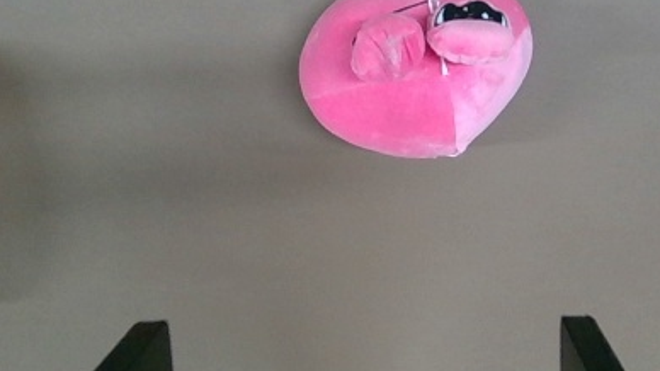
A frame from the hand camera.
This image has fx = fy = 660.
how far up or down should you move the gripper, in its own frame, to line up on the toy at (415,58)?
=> up: 4.8 cm
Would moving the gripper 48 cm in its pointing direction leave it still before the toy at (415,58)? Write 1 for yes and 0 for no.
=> 0
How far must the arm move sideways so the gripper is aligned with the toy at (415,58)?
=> right: 1.7 cm
